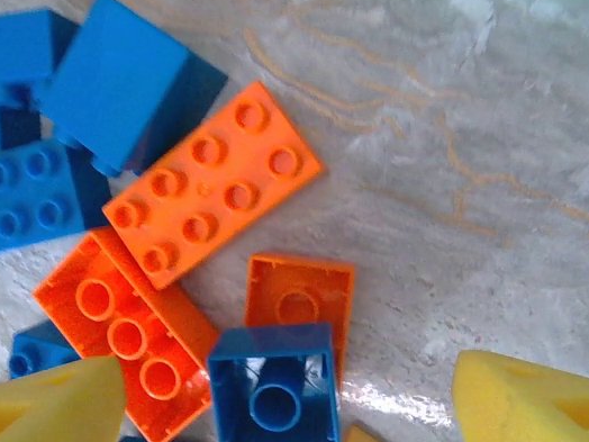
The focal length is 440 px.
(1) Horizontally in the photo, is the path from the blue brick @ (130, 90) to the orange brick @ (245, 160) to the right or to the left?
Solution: Right
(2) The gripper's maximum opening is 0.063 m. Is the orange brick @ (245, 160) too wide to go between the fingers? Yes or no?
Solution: No
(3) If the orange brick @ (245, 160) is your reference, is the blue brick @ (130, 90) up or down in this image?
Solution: Up
